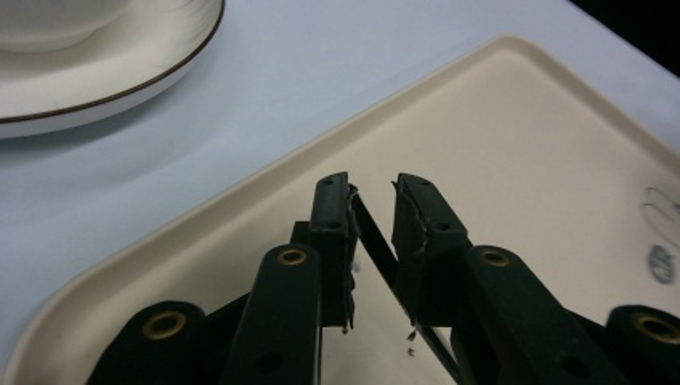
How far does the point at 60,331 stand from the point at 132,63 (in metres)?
0.118

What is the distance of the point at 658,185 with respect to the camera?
0.847 ft

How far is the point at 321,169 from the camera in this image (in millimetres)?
169

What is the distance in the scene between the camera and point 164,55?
165 mm

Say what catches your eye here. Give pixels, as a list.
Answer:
- thin handle (377, 241)

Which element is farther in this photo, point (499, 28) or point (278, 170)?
point (499, 28)

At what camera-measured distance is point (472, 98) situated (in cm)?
24.3

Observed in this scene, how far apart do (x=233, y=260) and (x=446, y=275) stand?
0.286ft

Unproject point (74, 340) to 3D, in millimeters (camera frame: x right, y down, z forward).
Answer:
(-80, 45, 104)

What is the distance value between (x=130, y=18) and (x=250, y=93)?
0.226ft

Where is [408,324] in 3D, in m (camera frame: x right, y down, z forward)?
(0.028, 0.054, 0.141)

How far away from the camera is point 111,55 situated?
6.33 inches

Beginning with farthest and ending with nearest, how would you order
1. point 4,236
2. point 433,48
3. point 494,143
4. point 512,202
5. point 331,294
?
1. point 433,48
2. point 494,143
3. point 512,202
4. point 4,236
5. point 331,294

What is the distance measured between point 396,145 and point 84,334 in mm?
158

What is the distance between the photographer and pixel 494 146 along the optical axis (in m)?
0.222

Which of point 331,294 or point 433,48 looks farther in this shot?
point 433,48

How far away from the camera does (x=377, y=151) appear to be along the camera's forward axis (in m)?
0.187

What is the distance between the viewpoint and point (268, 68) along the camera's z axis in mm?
200
